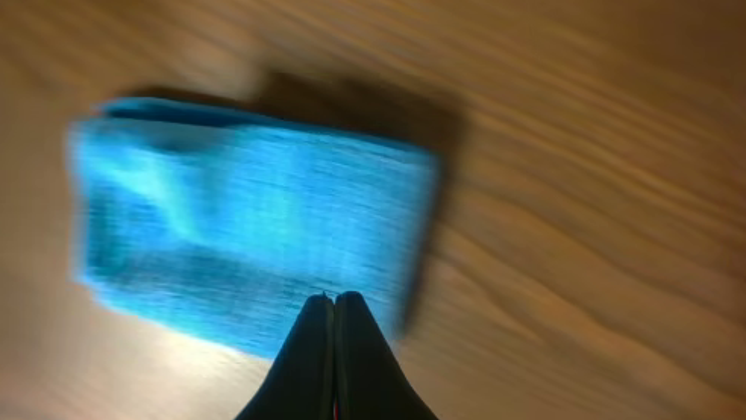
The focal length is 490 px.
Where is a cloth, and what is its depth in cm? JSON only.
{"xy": [250, 220], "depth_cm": 21.9}
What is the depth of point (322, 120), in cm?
22.8
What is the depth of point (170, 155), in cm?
21.6
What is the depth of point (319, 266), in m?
0.22
